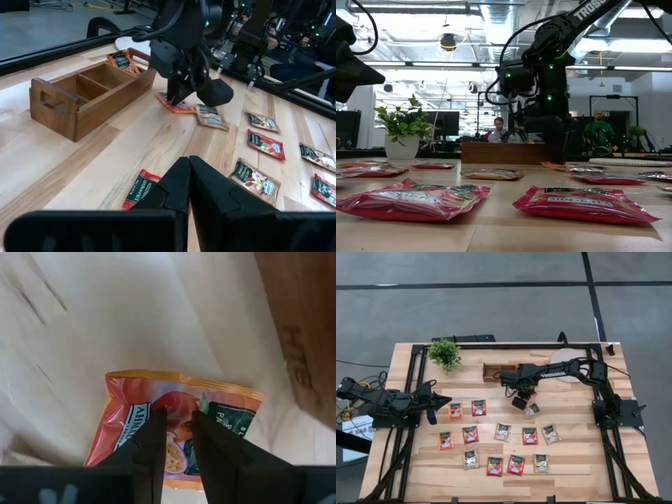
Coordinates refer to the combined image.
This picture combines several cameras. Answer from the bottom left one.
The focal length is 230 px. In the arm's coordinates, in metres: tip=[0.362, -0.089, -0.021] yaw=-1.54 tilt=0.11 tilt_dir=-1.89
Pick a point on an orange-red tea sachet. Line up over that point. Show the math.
Orange-red tea sachet: at (173, 423)
Where the gripper would land: (179, 418)
Error right in the image ~ -0.005 m
Error up in the image ~ 0.003 m
Image right, in the arm's axes = (cos(yaw), sin(yaw)) = (cos(-1.54), sin(-1.54)) = (0.031, -1.000)
Image up, in the arm's axes = (-sin(yaw), cos(yaw)) = (1.000, 0.031)
Move = error right * image right + error up * image up = -0.005 * (0.031, -1.000) + 0.003 * (1.000, 0.031) = (0.003, 0.005) m
New position = tip + move = (0.362, -0.089) + (0.003, 0.005) = (0.365, -0.084) m
Distance to move = sqrt(0.003**2 + 0.005**2) = 0.006 m
Lined up already (within 0.02 m)? 0.006 < 0.02, so yes
